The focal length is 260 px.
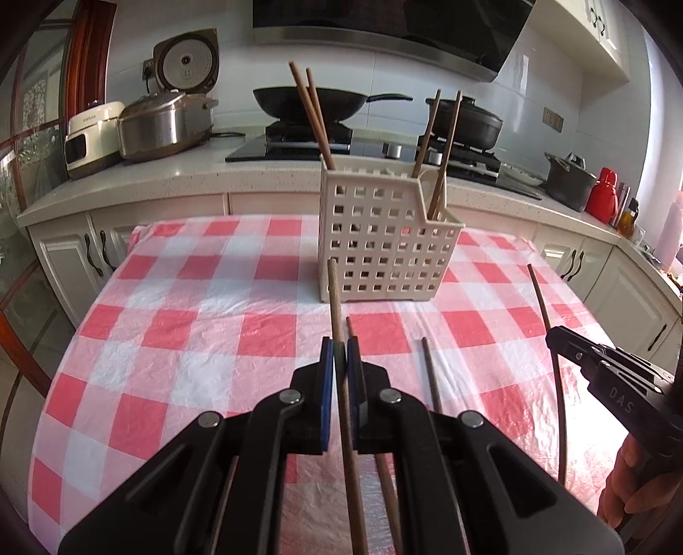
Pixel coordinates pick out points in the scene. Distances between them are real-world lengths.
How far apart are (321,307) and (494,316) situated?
228 mm

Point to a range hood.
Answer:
[384, 38]

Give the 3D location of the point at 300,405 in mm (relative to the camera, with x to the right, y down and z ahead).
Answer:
(-12, 39, 75)

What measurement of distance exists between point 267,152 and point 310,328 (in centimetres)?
42.1

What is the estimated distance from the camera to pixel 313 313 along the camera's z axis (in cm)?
28.7

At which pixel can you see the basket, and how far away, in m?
(384, 238), 0.255 m

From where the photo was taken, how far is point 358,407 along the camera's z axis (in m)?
0.075

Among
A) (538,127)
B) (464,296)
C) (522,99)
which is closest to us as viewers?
(464,296)

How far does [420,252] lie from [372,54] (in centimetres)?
92.9

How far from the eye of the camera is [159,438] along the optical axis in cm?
14.9

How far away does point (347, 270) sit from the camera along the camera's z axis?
10.82 inches

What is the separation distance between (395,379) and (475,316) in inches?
5.95

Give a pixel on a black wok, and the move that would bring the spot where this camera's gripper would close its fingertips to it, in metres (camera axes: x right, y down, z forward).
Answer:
[345, 104], offset (0.014, -0.468, 0.413)

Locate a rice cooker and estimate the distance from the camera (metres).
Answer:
(170, 115), 0.484 metres

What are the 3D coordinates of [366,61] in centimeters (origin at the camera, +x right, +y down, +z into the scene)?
(9.7, -81.9, 73.0)

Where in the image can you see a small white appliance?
[91, 136]

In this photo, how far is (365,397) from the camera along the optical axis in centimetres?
7.9

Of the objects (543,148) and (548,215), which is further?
(543,148)

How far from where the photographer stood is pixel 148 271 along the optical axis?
31.4 centimetres

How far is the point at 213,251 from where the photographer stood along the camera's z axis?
36.7 cm

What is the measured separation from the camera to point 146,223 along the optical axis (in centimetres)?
44.1

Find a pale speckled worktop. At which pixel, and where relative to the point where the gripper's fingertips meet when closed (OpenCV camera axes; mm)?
(170,170), offset (-350, -262, 296)

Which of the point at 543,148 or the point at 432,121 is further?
the point at 543,148
